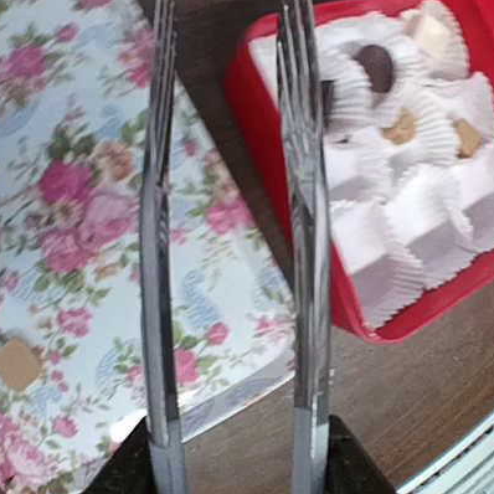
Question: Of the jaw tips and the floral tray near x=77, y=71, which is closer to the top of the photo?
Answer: The floral tray near x=77, y=71

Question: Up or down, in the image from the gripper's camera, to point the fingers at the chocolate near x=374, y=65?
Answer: Up

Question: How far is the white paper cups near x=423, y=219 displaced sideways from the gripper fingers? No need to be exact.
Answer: Right: 5 in

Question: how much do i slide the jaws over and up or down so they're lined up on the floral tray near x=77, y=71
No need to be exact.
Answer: Left: 4 in, up: 3 in

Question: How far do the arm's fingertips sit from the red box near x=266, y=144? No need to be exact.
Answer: 6 in

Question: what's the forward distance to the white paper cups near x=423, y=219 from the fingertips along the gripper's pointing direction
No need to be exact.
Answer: 7 in

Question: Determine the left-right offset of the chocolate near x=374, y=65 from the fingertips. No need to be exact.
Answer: Right: 3 in

